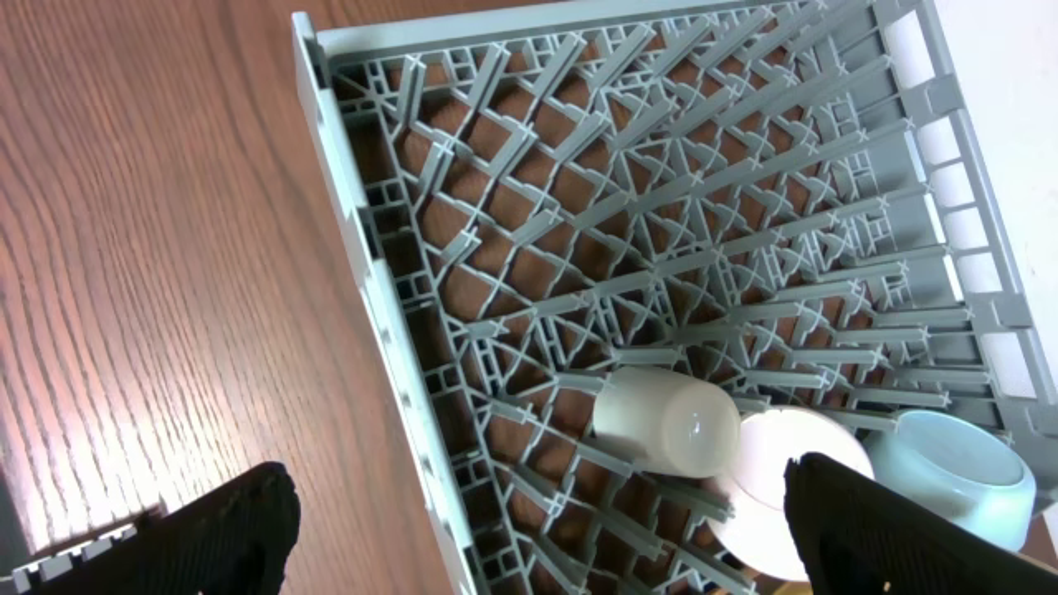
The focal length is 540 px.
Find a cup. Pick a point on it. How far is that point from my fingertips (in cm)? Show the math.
Where the fingertips would meet: at (527, 488), depth ≈ 9.5 cm
Cup: at (667, 414), depth ≈ 32.5 cm
Forward = object depth − fingertip depth = 32.5 − 9.5 = 23.0 cm
Right of the fingertips ≈ 8.2 cm
Down from the fingertips ≈ 3.6 cm
Total distance = √(forward² + right² + down²) = √(23.0² + 8.2² + 3.6²) = 24.7 cm
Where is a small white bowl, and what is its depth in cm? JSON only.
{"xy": [787, 432], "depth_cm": 36.5}
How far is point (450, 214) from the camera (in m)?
0.393
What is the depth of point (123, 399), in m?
0.330
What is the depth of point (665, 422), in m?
0.324
